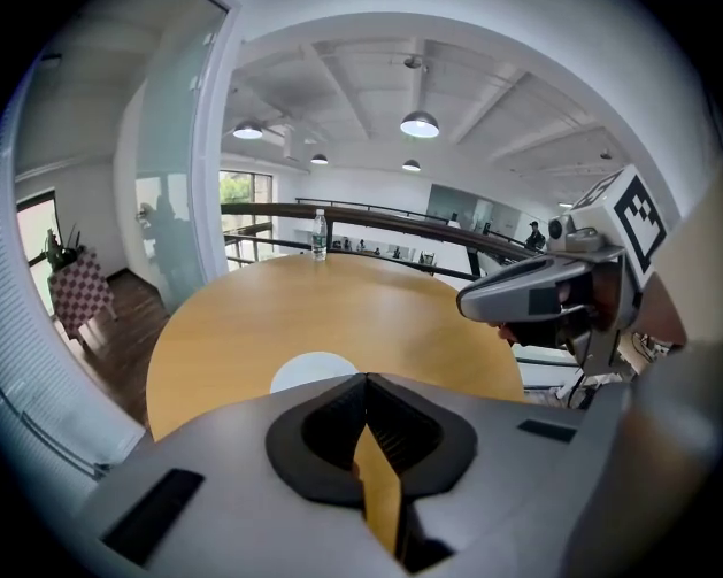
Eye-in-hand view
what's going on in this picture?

a gripper's camera looks over a round wooden table with a white round item and a clear bottle on it, with another gripper on the right and a railing and hanging lamps behind.

Looking at this photo, what's the depth of the disc at <314, 371>? Roughly is fine. Don't use digits.

twenty-nine centimetres

What's the spatial distance between the spot at <290, 356> and the spot at <384, 140>? Roughly is fine. Don't use digits.

six hundred ninety-eight centimetres

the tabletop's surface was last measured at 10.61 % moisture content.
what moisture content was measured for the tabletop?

the tabletop's moisture content was measured at 10.61 %.

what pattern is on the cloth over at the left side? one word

checkered

Where along the depth axis is the spot at <353, 143>, counting from the camera? Roughly is fine. Don't use digits.

five hundred six centimetres

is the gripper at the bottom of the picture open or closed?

closed at the tips

